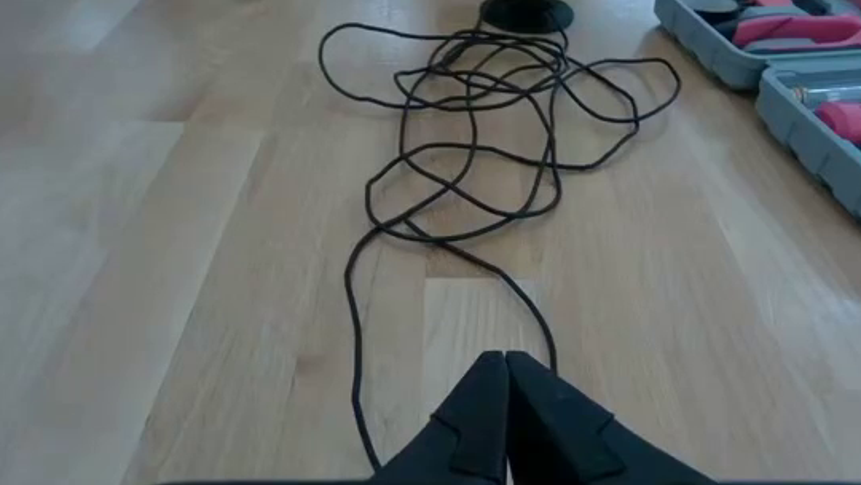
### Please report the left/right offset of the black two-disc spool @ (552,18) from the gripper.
right 57 millimetres

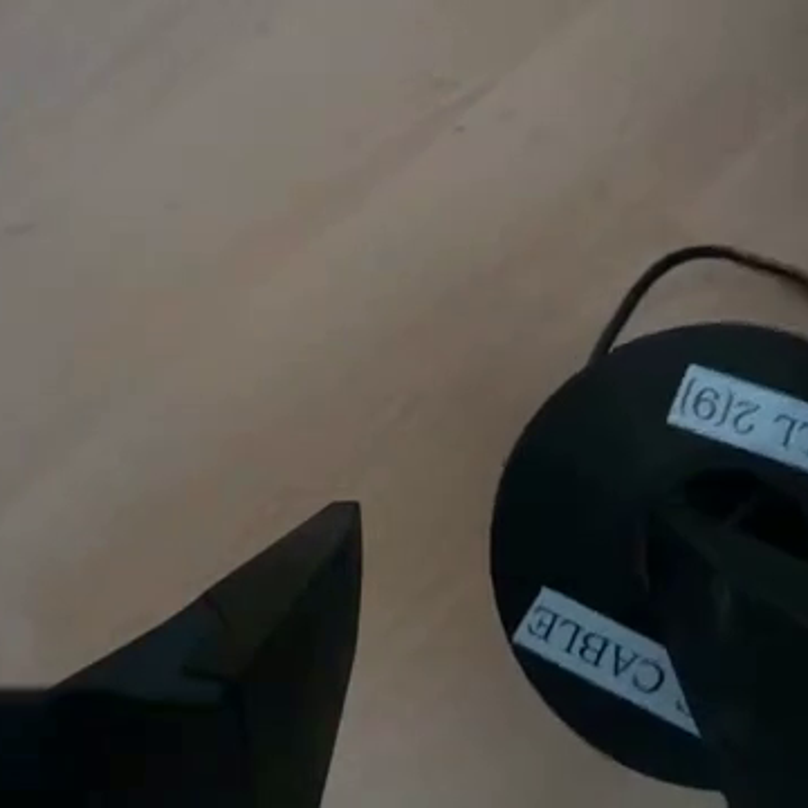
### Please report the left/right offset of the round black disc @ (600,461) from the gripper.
right 14 millimetres

